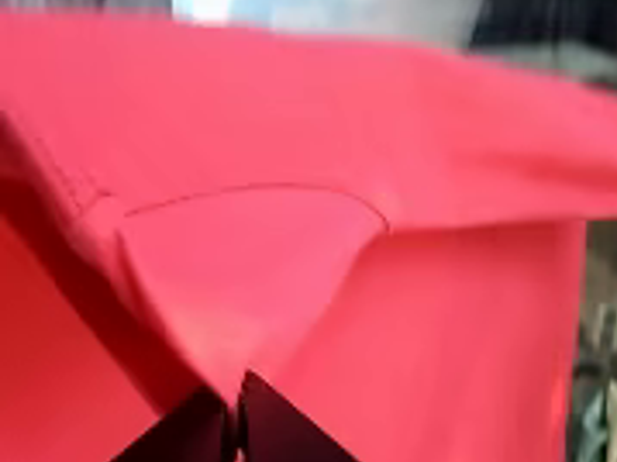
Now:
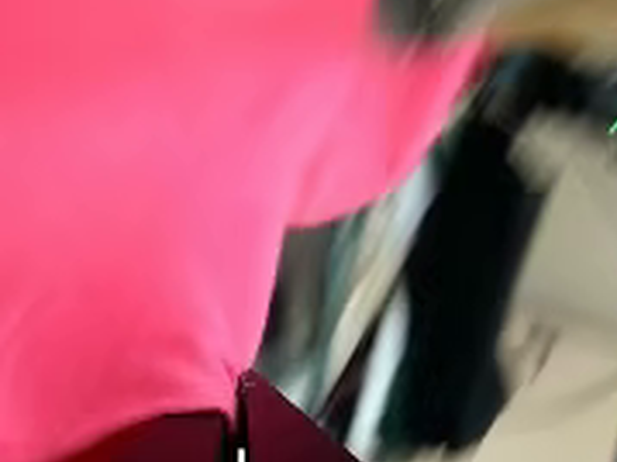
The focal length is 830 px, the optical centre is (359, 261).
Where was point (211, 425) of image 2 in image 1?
on the gripper
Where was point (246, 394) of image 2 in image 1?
on the gripper
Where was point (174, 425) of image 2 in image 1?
on the gripper
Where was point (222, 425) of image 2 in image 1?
on the gripper
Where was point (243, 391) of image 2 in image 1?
on the gripper
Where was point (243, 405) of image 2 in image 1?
on the gripper
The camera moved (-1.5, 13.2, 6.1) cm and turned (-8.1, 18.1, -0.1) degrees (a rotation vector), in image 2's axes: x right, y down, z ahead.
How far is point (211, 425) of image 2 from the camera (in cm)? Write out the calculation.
Match in image 1: it moves with the camera, so can't triangulate
Depth ~ 13.4 cm
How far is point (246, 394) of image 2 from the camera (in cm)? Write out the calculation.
Match in image 1: it moves with the camera, so can't triangulate
Depth ~ 14.8 cm
